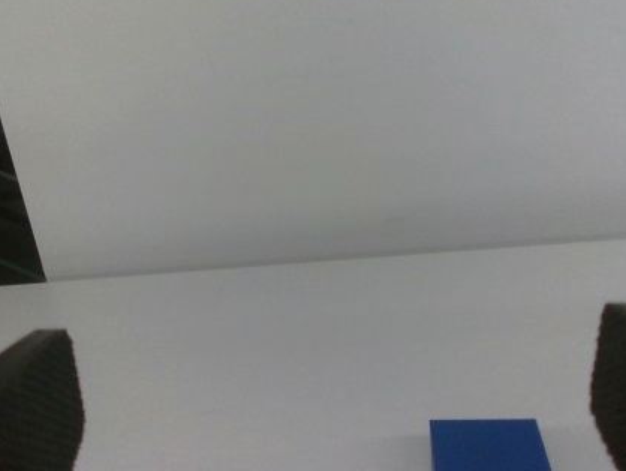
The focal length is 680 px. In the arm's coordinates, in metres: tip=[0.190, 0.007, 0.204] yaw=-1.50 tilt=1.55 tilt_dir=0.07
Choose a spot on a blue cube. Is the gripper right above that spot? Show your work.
Blue cube: pixel (490, 444)
Where the gripper would land: below the picture
Error right in the picture ≈ 0.072 m
Error up in the picture ≈ 0.150 m
Picture right, in the arm's axes = (cos(yaw), sin(yaw)) = (cos(-1.50), sin(-1.50)) = (0.071, -0.997)
Picture up, in the arm's axes = (-sin(yaw), cos(yaw)) = (0.997, 0.071)
Move = error right * picture right + error up * picture up = 0.072 * (0.071, -0.997) + 0.150 * (0.997, 0.071) = (0.155, -0.061) m
New position = tip + move = (0.190, 0.007) + (0.155, -0.061) = (0.345, -0.054) m
Distance to move = sqrt(0.155^2 + (-0.061)^2) = 0.167 m
Lined up (within 0.02 m)? 0.167 >= 0.02, so no
